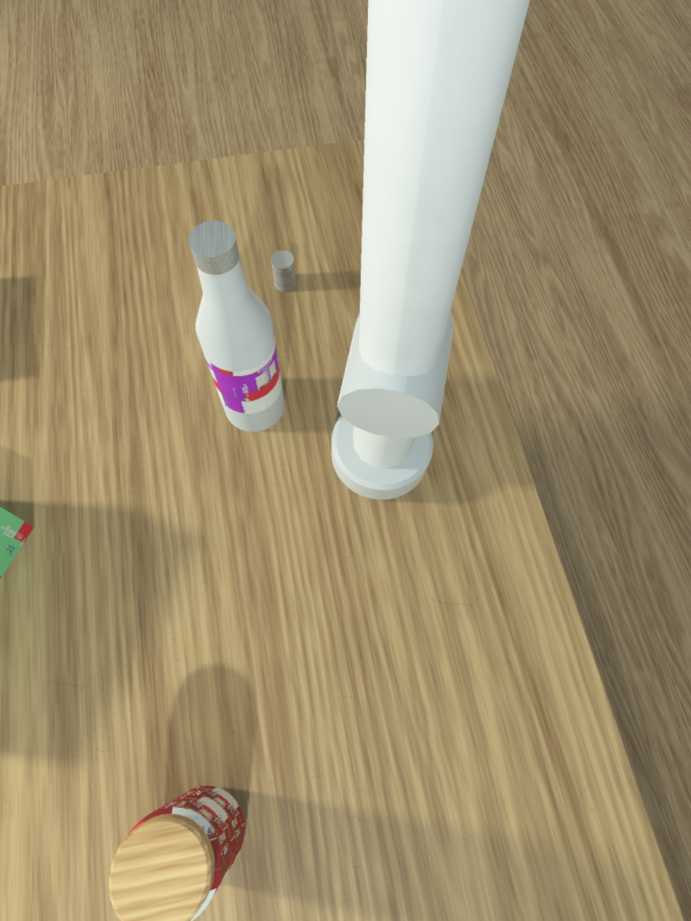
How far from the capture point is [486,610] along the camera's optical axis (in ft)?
1.734

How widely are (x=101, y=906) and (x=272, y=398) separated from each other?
0.415m

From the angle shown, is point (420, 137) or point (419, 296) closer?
point (420, 137)

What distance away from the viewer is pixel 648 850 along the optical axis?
0.462 meters

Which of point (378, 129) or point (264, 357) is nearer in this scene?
point (378, 129)

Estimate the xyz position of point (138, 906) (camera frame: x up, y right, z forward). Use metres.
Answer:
(-0.248, -0.115, 0.333)

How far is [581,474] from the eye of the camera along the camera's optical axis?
5.111ft

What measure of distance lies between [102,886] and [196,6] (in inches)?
107.21

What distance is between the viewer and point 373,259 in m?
0.305

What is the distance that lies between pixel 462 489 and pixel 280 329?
254 mm

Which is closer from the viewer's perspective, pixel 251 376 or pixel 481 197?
pixel 251 376

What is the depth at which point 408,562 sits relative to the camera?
21.38 inches

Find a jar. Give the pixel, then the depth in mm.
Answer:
(176, 857), 342 mm

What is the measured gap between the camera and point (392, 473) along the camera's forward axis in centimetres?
53.8

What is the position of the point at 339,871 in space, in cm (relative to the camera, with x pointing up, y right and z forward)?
(-31.1, -0.4, 45.2)

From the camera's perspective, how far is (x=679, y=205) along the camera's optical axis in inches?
75.47

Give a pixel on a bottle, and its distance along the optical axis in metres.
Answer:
(236, 332), 0.446 metres

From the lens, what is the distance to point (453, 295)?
0.335m

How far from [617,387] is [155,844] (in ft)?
5.344
